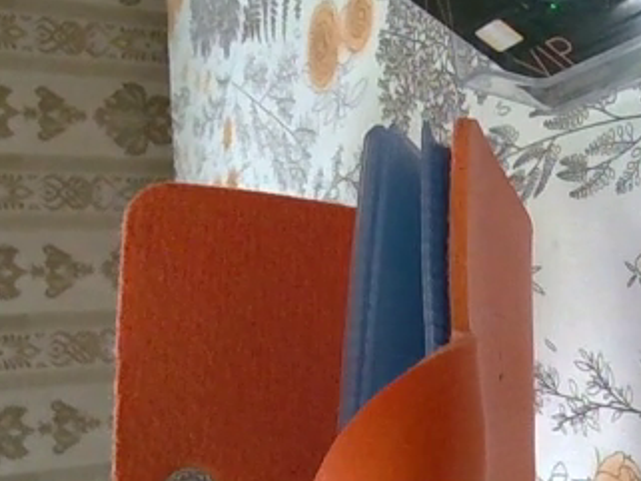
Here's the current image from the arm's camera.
what's the real distance the spot at column 624, row 310 to the spot at column 444, row 280
Roughly is fine.
Answer: Approximately 11 centimeters.
At what distance from the camera does the spot at column 624, row 310 appear? Roughly is fine.
Answer: Roughly 19 centimeters.
Is distance camera to the spot at column 430, row 278 smaller than 18 centimeters? (Y/N)
Answer: Y
